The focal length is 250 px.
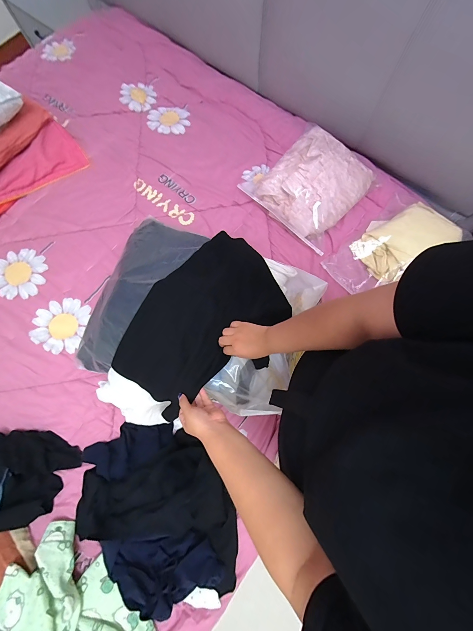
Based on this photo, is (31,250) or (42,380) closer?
(42,380)

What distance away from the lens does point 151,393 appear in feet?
1.962

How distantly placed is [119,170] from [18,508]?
39.85 inches

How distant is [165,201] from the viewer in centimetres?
85.8

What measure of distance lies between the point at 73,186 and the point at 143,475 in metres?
0.911

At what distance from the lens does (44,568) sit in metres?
0.560

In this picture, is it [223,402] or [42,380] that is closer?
[223,402]

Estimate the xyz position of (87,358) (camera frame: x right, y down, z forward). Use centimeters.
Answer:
(-40.7, 11.7, 68.7)

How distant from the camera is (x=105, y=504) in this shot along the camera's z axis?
59.3 centimetres

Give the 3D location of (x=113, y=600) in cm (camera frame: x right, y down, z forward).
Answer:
(-29.4, 67.9, 60.2)

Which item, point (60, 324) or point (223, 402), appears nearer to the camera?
point (223, 402)

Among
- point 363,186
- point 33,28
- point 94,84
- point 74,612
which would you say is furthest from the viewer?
point 33,28

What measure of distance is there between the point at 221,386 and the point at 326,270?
1.560 ft

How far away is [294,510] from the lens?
1.024ft

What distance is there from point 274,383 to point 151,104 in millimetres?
1097

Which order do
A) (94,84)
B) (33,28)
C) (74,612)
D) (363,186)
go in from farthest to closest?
1. (33,28)
2. (94,84)
3. (363,186)
4. (74,612)

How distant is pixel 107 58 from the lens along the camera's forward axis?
97.3 centimetres

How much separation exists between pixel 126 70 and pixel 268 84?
1.791 feet

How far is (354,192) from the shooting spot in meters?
0.759

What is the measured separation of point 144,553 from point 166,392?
1.158ft

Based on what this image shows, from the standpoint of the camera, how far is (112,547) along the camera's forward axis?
0.562m

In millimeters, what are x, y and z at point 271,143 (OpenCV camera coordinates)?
(125, -616, 904)

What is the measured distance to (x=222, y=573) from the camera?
0.583m
